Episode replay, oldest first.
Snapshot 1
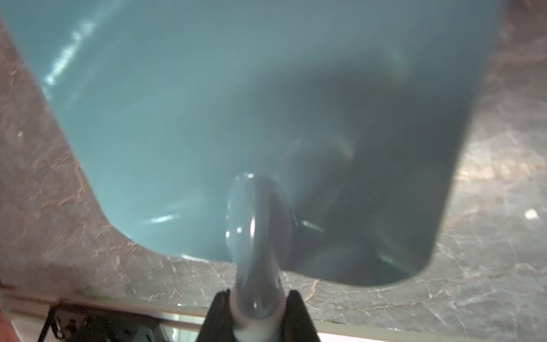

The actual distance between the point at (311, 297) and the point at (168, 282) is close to 14 cm.
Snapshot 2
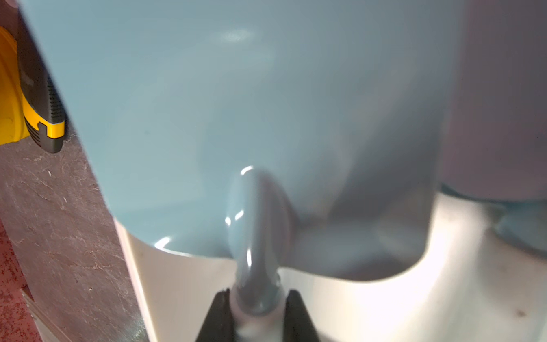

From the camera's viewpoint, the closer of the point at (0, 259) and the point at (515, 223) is the point at (515, 223).
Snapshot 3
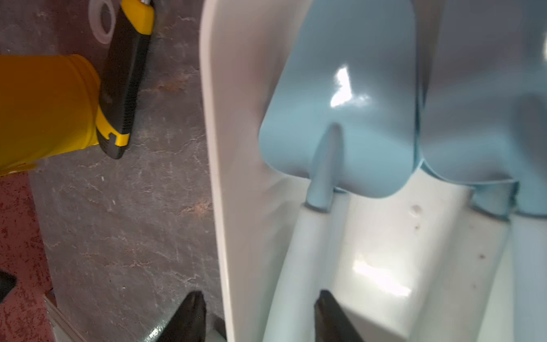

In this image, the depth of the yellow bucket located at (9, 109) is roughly 21 cm.
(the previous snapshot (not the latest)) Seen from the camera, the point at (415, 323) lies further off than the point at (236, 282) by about 4 cm.
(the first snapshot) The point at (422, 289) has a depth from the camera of 18 cm.
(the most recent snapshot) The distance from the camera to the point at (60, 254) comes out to 46 cm.
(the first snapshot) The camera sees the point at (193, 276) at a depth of 25 cm.
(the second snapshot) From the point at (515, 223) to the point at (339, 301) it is 8 cm.
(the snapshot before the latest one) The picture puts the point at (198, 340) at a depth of 7 cm.
